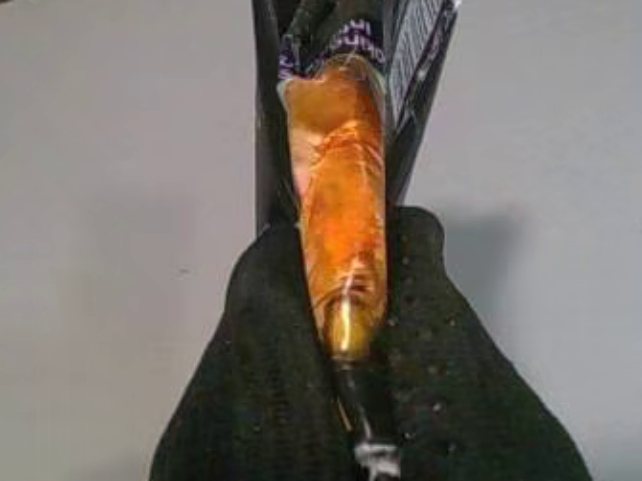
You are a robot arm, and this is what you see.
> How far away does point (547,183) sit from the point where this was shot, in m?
0.225 m
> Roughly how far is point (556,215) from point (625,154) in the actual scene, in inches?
1.3 in
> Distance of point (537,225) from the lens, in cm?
21.2 cm
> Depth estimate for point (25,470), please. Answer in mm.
190 mm
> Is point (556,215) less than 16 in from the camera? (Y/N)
Y
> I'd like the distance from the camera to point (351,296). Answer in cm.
7.3 cm
